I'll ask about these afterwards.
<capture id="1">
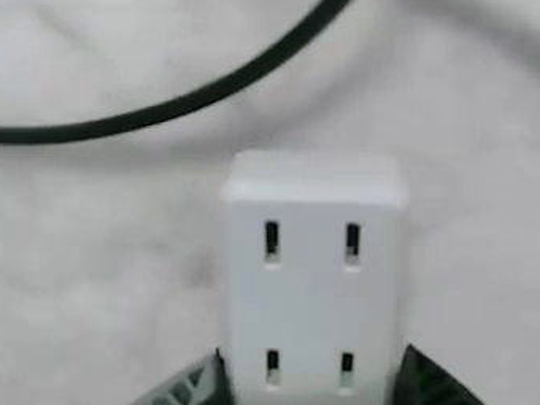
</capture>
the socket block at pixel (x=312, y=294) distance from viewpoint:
0.11 meters
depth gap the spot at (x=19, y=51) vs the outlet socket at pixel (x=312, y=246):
0.03 meters
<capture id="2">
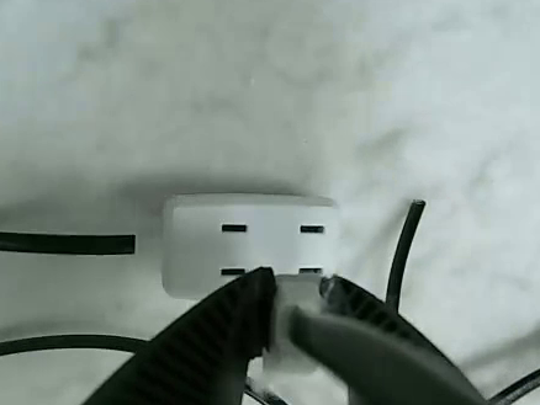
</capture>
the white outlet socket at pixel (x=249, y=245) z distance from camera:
0.16 meters
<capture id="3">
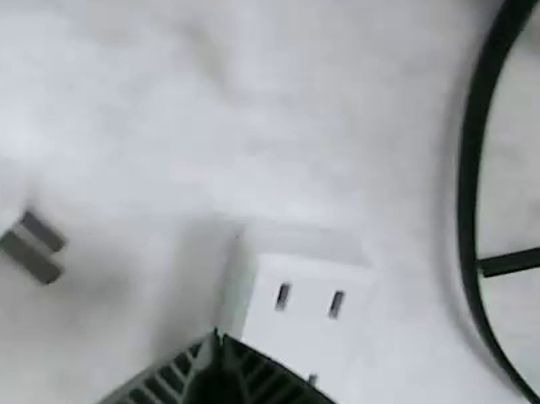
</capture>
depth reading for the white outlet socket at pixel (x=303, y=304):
0.14 meters
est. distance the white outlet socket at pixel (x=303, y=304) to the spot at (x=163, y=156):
0.05 meters
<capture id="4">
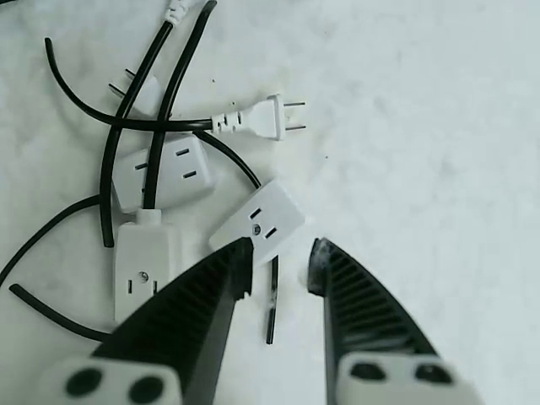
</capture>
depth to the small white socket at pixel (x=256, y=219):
0.17 meters
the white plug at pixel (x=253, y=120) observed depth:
0.19 meters
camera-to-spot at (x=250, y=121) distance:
0.19 meters
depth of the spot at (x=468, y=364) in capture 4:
0.19 meters
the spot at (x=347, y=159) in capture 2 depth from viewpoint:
0.17 meters
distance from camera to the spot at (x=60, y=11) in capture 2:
0.17 meters
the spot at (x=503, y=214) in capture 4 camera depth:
0.20 meters
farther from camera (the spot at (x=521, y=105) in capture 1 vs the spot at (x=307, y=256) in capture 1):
the spot at (x=521, y=105) in capture 1
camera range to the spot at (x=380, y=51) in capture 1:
0.13 meters
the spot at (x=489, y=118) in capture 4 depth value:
0.20 meters
